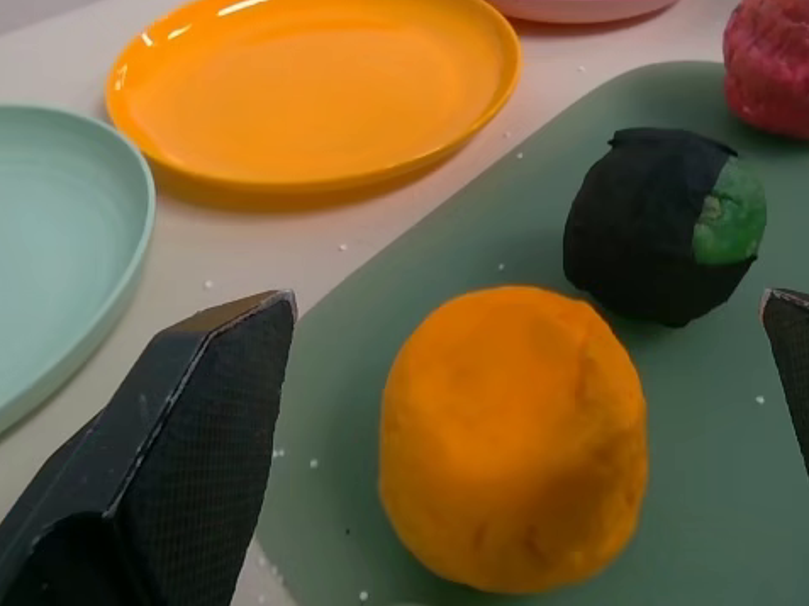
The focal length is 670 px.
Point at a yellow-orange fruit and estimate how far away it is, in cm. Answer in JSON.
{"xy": [513, 426], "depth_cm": 13.4}
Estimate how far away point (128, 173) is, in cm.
26.6
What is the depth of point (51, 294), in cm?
23.4
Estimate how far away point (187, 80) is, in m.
0.335
